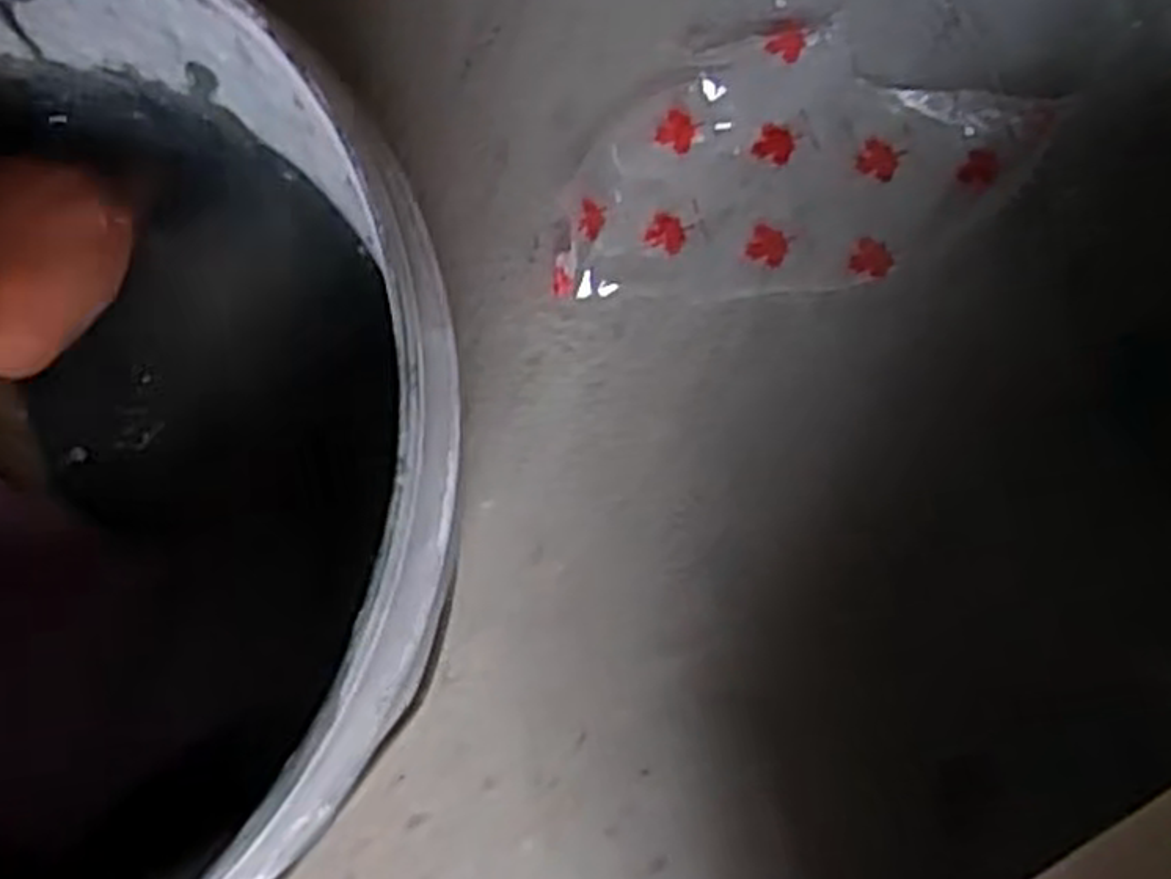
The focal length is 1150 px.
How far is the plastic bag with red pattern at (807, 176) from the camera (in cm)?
65.9
